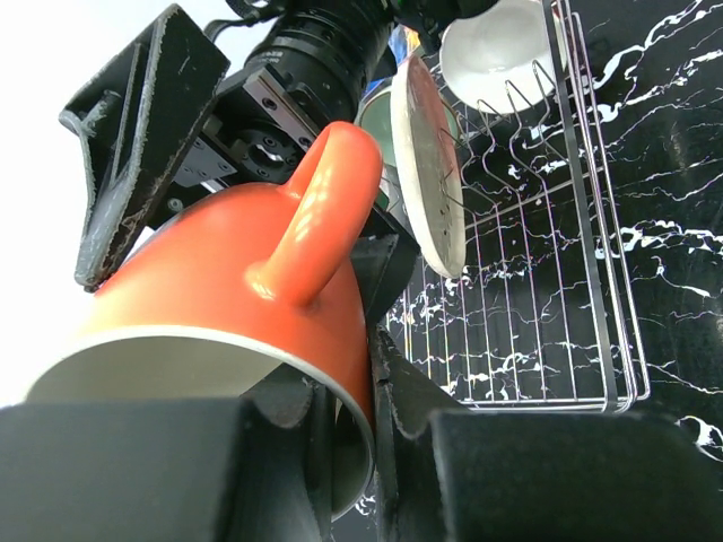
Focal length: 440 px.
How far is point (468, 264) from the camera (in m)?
0.526
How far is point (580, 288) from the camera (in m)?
0.406
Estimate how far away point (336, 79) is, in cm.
19.9
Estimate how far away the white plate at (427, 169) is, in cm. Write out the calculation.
Real span ≈ 18.5 cm
Edges: (409, 58), (446, 276)
Span in pixels = √((446 - 409)² + (276 - 58)²) = 221 px
Distance from the camera = focal length · real span / span in pixels = 440 · 18.5 / 221 = 36.8 cm
